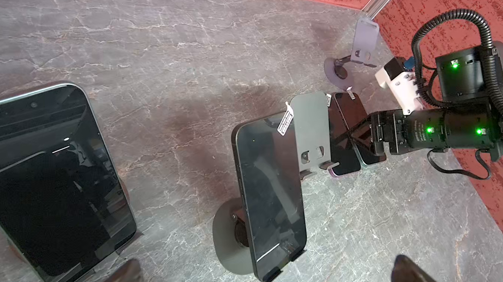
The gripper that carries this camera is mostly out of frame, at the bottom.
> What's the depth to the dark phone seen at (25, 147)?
about 0.155 m
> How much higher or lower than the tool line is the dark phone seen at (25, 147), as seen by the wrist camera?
0.008 m up
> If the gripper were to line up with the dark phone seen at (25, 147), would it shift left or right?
left
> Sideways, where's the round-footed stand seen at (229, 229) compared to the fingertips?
0.043 m to the left
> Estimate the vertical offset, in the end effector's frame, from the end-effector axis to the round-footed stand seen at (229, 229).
0.151 m down
